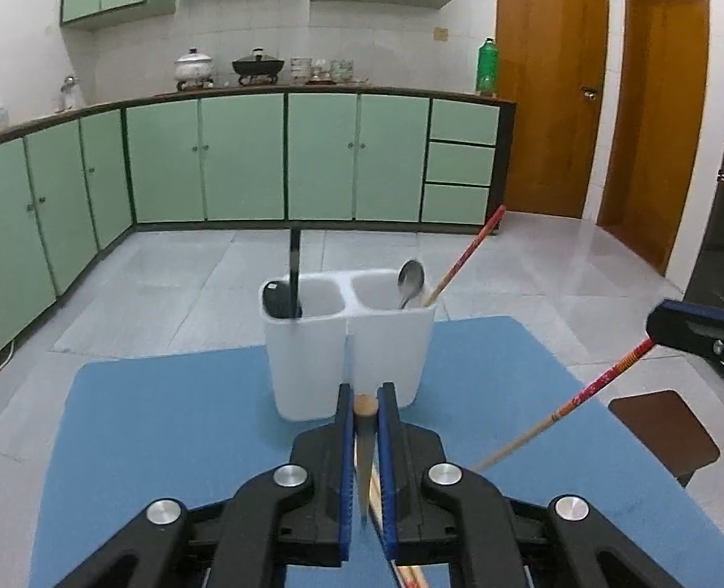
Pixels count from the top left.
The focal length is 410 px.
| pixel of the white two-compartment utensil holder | x=347, y=343 |
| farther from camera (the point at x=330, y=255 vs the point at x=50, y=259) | The point at x=330, y=255. |
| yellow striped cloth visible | No. |
